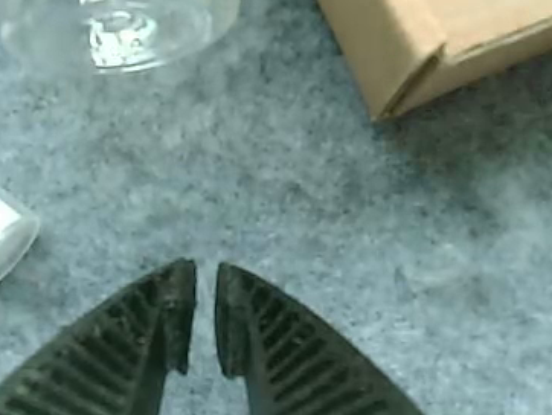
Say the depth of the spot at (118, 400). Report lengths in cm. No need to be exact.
9
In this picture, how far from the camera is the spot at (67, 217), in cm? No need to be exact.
14
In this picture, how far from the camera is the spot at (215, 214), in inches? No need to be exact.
6
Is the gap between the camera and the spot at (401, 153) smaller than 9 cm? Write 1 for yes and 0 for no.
0
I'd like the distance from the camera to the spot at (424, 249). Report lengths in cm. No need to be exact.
14
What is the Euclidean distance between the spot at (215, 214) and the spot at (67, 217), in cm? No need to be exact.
3
